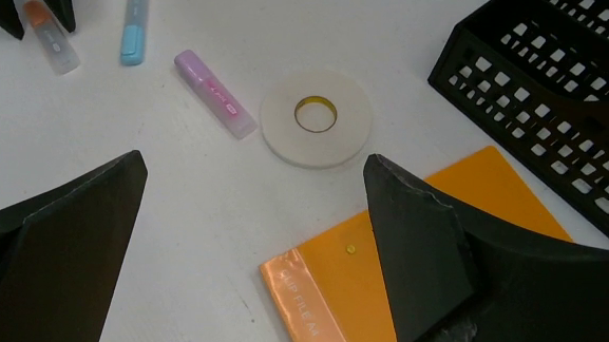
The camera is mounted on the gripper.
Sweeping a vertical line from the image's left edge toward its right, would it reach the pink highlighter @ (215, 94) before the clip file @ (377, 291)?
Yes
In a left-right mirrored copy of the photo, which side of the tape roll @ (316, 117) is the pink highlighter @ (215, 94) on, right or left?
Right
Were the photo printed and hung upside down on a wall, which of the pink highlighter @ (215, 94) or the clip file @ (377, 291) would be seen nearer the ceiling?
The clip file
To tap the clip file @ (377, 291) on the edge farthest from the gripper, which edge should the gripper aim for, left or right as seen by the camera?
Right
